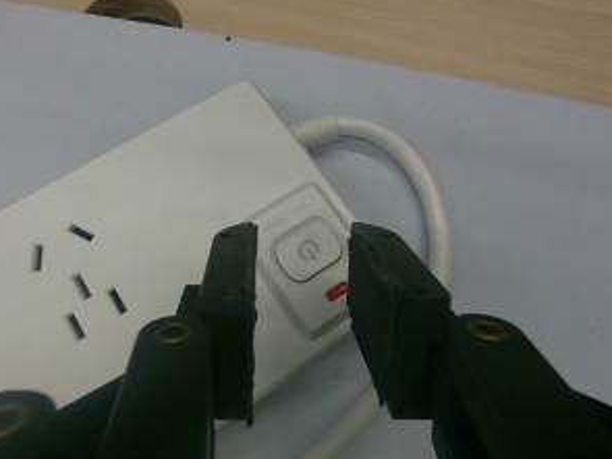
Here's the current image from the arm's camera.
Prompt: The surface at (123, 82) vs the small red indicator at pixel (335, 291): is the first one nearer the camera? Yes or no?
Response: No

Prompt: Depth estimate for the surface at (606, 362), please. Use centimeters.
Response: 15.4 centimeters

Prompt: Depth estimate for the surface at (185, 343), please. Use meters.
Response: 0.064 meters

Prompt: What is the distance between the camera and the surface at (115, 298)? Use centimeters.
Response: 11.9 centimeters

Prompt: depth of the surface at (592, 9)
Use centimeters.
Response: 23.7 centimeters

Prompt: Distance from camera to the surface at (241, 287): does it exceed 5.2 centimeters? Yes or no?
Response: Yes

